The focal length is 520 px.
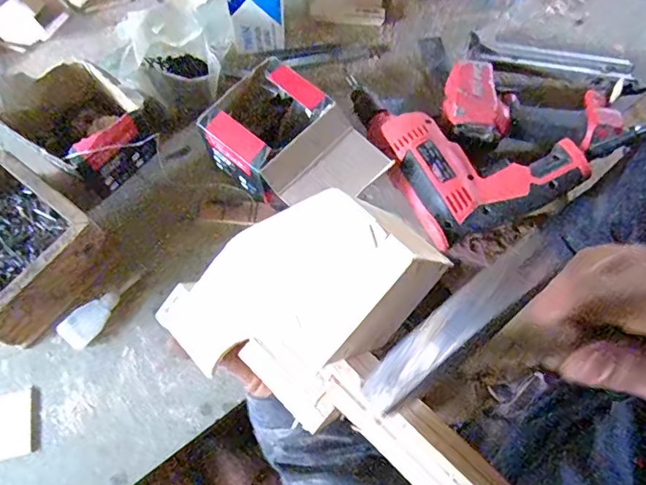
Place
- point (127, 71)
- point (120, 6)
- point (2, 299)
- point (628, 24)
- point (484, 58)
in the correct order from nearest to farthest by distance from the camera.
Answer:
1. point (2, 299)
2. point (127, 71)
3. point (484, 58)
4. point (628, 24)
5. point (120, 6)

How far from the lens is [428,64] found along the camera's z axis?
0.66 meters

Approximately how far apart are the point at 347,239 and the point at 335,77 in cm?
45.6

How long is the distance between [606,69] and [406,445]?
0.58 metres

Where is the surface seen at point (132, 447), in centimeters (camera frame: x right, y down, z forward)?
(-18.3, 19.7, 49.8)

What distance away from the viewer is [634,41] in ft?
2.24

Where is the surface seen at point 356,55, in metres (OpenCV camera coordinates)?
(0.043, -0.238, 0.659)

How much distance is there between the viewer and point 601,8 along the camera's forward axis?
0.69m

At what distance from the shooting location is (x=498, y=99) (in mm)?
575

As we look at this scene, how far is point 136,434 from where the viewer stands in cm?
50.2

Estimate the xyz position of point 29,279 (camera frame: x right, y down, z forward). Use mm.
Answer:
(-276, 35, 488)

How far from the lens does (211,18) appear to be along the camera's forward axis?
668 millimetres

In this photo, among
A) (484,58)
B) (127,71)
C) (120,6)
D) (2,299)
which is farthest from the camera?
(120,6)

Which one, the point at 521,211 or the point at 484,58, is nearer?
the point at 521,211

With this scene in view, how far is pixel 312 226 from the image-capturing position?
0.22 metres

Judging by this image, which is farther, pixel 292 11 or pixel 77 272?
pixel 292 11

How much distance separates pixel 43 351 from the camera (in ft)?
1.72

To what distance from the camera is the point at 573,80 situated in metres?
0.62

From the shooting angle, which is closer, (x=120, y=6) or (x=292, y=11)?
(x=292, y=11)

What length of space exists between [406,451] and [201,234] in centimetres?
40.3

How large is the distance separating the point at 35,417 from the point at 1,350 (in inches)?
3.09

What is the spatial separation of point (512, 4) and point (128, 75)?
1.629ft

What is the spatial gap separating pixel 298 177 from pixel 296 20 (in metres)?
0.26
